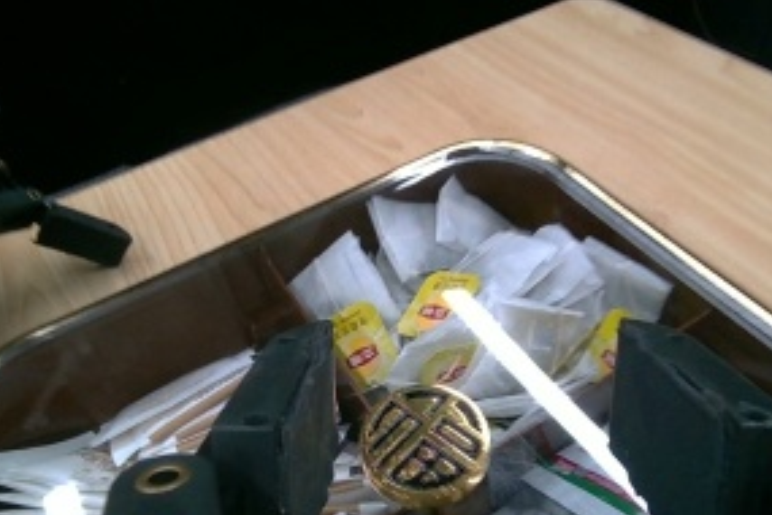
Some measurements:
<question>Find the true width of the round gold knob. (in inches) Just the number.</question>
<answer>1.3</answer>
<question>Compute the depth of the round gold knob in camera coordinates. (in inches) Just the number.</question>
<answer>5.8</answer>
